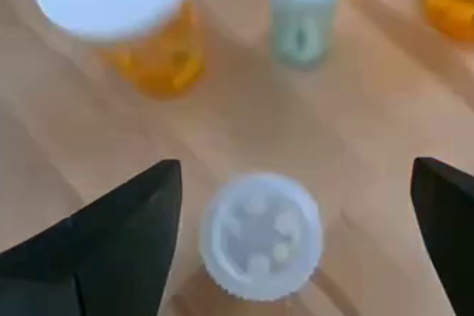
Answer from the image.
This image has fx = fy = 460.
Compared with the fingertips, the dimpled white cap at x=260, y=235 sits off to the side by 1 cm to the left.
